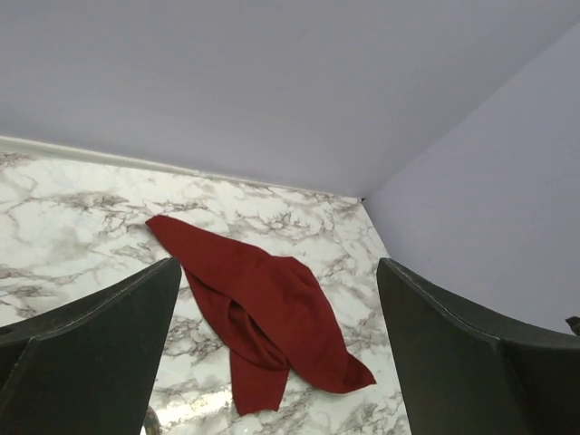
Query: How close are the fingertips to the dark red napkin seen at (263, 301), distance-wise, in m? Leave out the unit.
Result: 0.446
